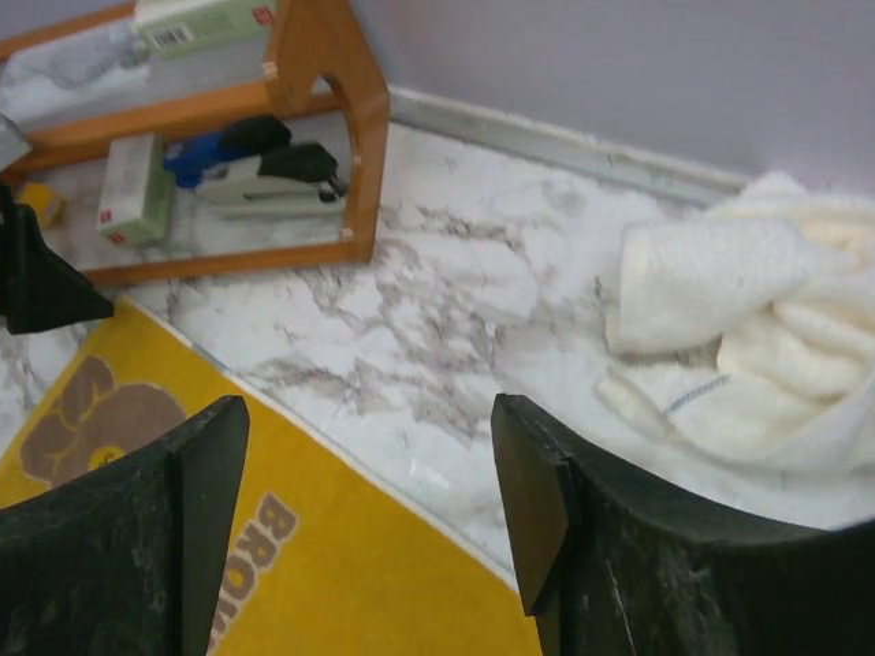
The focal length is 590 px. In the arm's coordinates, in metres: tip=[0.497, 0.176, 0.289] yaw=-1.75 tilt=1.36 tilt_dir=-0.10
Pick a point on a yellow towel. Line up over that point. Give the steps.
Yellow towel: pixel (352, 581)
Where the gripper would land: (521, 540)
Gap right in the image ≈ -0.116 m
Gap up in the image ≈ -0.021 m
Image right, in the arm's axes = (cos(yaw), sin(yaw)) = (cos(-1.75), sin(-1.75)) = (-0.178, -0.984)
Image up, in the arm's axes = (-sin(yaw), cos(yaw)) = (0.984, -0.178)
Move = gap right × image right + gap up × image up = -0.116 × (-0.178, -0.984) + (-0.021) × (0.984, -0.178) = (0.000, 0.118) m
Target = tip + move = (0.497, 0.176) + (0.000, 0.118) = (0.497, 0.294) m
Distance to move = √(0.000² + 0.118²) = 0.118 m
Lined up already (within 0.02 m)? 0.118 ≥ 0.02, so no
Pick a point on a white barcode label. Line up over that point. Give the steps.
White barcode label: pixel (170, 37)
Where the gripper would land: (521, 540)
Gap right in the image ≈ -0.190 m
Gap up in the image ≈ 0.328 m
Image right, in the arm's axes = (cos(yaw), sin(yaw)) = (cos(-1.75), sin(-1.75)) = (-0.178, -0.984)
Image up, in the arm's axes = (-sin(yaw), cos(yaw)) = (0.984, -0.178)
Move = gap right × image right + gap up × image up = -0.190 × (-0.178, -0.984) + 0.328 × (0.984, -0.178) = (0.357, 0.129) m
Target = tip + move = (0.497, 0.176) + (0.357, 0.129) = (0.854, 0.305) m
Distance to move = √(0.357² + 0.129²) = 0.380 m
Lined up already (within 0.02 m)? 0.380 ≥ 0.02, so no
